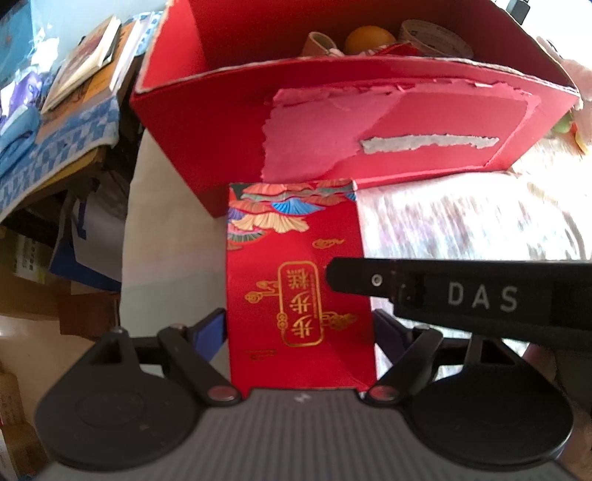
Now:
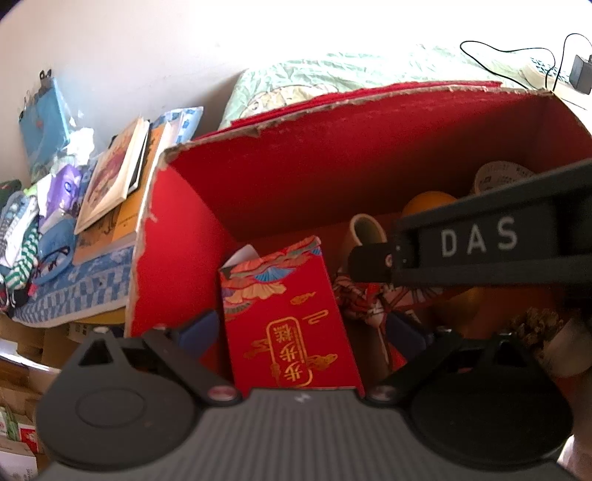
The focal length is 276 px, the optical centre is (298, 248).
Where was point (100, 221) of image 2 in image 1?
[69, 96]
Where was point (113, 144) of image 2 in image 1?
[84, 40]
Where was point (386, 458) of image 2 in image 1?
on the gripper
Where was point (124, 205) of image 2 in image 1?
[97, 75]
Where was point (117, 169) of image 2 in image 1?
[92, 49]
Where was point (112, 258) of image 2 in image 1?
[80, 117]
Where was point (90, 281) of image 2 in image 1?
[53, 146]
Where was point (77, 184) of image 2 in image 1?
[38, 88]
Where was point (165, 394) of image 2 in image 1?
on the gripper
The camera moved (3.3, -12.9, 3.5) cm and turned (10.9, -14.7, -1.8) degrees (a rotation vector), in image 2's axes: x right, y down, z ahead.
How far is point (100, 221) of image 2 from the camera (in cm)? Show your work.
Match in image 1: (69, 96)
Lens distortion: too large to triangulate
Estimated depth ≈ 31.0 cm
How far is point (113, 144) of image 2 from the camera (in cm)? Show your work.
Match in image 1: (84, 40)
Lens distortion: too large to triangulate
Estimated depth ≈ 35.2 cm
